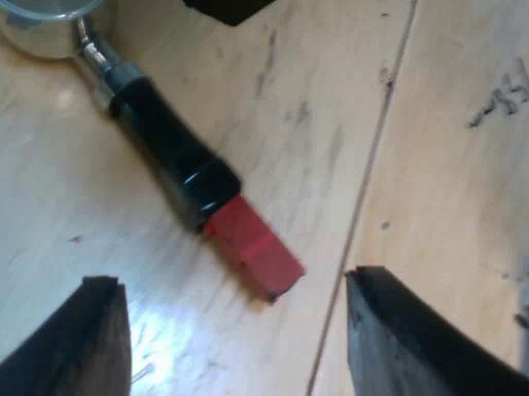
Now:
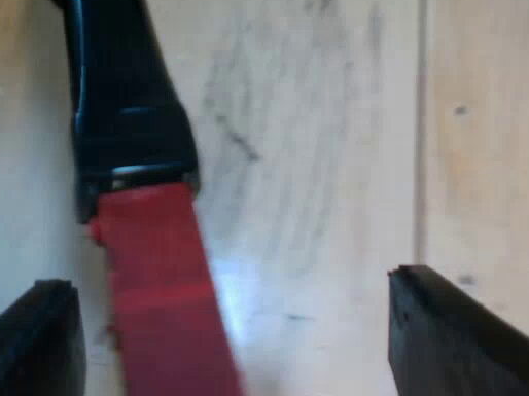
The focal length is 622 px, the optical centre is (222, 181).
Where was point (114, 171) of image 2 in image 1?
moved
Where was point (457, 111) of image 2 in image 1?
[383, 226]
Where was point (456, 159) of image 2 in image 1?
[374, 263]
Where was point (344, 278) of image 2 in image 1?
[264, 338]
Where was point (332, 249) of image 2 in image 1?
[261, 313]
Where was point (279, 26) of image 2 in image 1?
[261, 128]
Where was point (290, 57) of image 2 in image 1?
[264, 155]
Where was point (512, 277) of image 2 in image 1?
hidden
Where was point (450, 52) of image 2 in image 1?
[390, 178]
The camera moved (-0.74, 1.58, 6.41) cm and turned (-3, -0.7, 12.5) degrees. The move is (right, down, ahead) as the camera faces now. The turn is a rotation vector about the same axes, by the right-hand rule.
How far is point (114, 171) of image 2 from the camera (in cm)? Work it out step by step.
Match in image 1: it moved, so can't triangulate
Estimated depth: about 12.8 cm
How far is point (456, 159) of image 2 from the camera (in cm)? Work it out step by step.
Match in image 1: (374, 263)
Lens distortion: small
Corrected for the turn = (374, 263) rotated by (3, 0.7, -12.5) degrees = (392, 195)
Shift in x = 392 - 456 = -64 px
Pixels from centre = 392 - 222 = 170 px
Depth = (focal length * move right - pixels from centre * move ahead) / shift = (622 * (-0.74) - 170 * 6.41) / (-64) = (-460.28 - 1089.7) / (-64) = -1549.98 / (-64) = 24.2 cm
